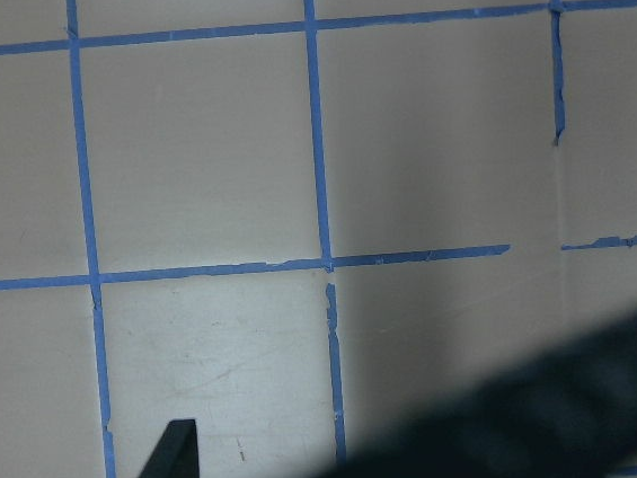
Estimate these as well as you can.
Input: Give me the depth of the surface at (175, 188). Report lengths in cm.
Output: 53.0 cm
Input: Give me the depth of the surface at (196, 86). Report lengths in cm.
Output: 52.5 cm
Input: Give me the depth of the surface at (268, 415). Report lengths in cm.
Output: 53.9 cm
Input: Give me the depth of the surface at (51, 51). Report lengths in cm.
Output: 52.3 cm
